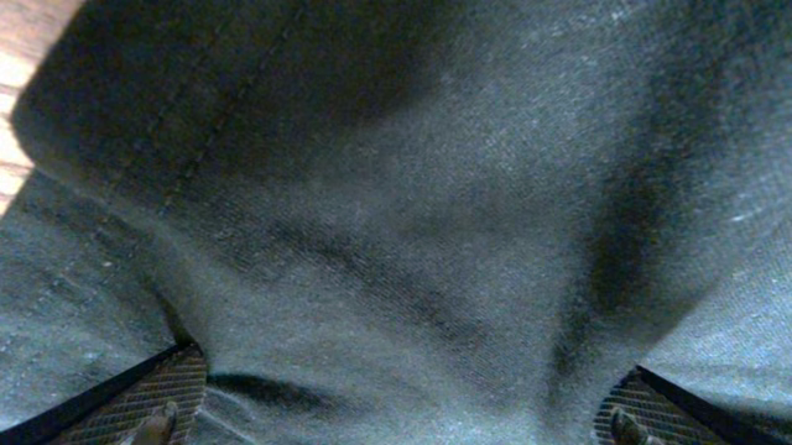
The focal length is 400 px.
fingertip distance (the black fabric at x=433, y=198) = 4.8 cm
